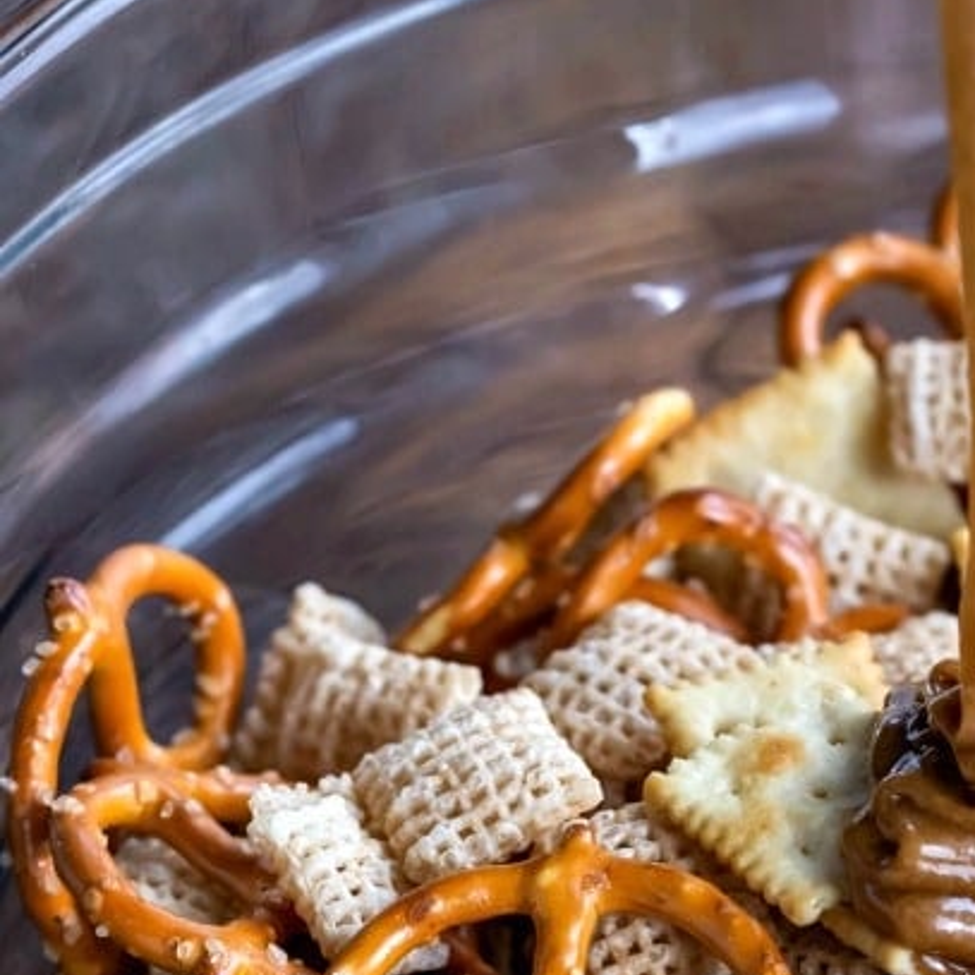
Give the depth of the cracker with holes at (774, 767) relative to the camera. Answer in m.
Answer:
0.482 metres.
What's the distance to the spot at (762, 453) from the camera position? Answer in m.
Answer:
0.546 metres.
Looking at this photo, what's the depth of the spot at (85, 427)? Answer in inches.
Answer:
21.4 inches.
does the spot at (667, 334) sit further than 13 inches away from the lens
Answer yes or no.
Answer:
Yes.
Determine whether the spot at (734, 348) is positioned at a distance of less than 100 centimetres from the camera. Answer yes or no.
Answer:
Yes.
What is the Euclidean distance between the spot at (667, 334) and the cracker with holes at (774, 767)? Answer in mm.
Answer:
119 millimetres.
